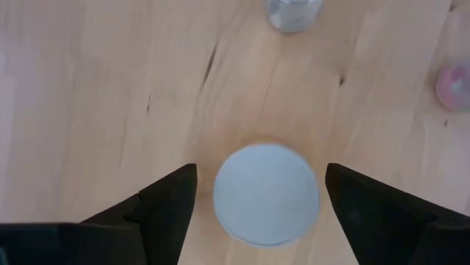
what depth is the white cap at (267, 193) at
~98 mm
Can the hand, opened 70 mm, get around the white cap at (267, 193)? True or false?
true
